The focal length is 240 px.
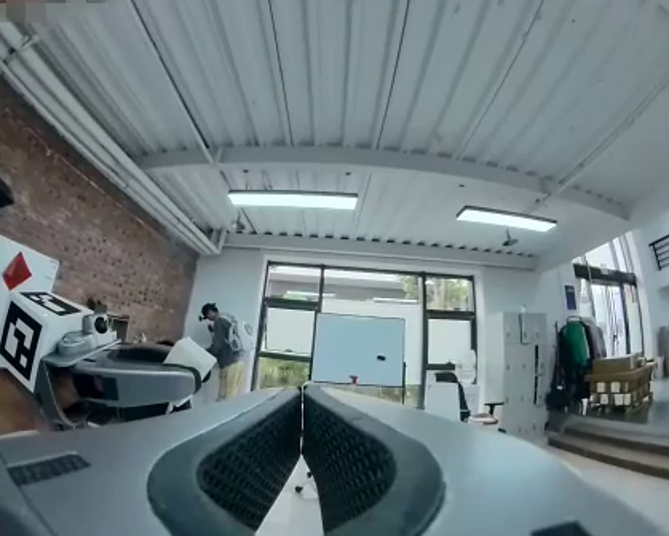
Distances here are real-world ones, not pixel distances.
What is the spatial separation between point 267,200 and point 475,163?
76.28 inches

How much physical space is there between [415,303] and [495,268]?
159.3 centimetres

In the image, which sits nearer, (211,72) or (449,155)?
(211,72)

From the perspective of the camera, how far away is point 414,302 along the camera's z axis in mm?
3921

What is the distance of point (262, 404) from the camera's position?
88mm

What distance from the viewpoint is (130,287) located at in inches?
83.04

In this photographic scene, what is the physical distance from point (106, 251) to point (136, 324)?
0.96 meters

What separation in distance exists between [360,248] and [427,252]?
1079mm

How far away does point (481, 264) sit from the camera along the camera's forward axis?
3804mm

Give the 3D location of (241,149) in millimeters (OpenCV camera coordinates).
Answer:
(-801, -1071, 1920)

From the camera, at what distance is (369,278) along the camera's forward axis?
4028 millimetres

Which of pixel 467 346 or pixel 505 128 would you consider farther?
pixel 467 346

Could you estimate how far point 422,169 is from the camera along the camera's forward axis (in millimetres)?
1930

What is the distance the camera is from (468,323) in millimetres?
3878

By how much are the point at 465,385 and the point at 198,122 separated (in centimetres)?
421.0

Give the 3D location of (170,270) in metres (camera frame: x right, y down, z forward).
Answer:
(-2.253, 0.031, 2.863)

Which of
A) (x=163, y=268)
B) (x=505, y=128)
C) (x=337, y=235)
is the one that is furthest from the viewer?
(x=337, y=235)

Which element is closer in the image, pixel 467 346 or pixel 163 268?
pixel 163 268

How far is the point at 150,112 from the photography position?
4.777 ft

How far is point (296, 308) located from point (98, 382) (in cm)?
376.0

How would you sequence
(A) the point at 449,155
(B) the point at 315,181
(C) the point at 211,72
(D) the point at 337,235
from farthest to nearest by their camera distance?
(D) the point at 337,235 > (B) the point at 315,181 > (A) the point at 449,155 > (C) the point at 211,72

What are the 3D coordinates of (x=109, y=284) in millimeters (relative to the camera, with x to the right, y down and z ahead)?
(-2236, 168, 1804)

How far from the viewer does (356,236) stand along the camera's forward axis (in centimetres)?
370.3
